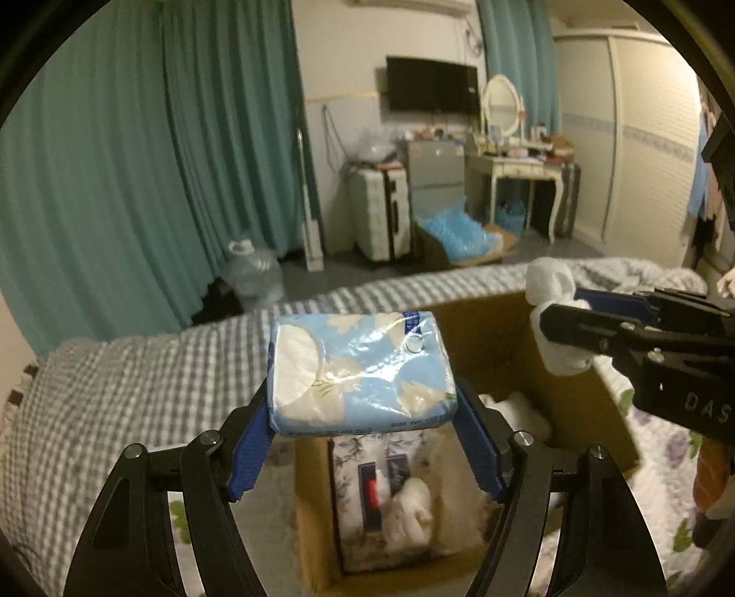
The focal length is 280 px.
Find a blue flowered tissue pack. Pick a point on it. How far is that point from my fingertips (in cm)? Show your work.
Where the fingertips would meet: pixel (364, 383), depth ≈ 13.1 cm
Blue flowered tissue pack: pixel (340, 374), depth ≈ 9.8 cm
Ahead = object depth - fingertip depth = 9.8 - 13.1 = -3.3 cm
Right of the fingertips ≈ -0.8 cm
Down from the fingertips ≈ -1.2 cm
Distance = √(ahead² + right² + down²) = √((-3.3)² + (-0.8)² + (-1.2)²) = 3.6 cm
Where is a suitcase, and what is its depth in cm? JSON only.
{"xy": [379, 195], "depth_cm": 152.9}
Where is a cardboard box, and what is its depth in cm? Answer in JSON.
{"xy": [488, 336], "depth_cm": 24.7}
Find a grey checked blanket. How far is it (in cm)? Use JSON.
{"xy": [126, 384], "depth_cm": 29.4}
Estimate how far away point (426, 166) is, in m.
1.514
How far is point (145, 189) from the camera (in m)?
1.039
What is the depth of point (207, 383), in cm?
29.5
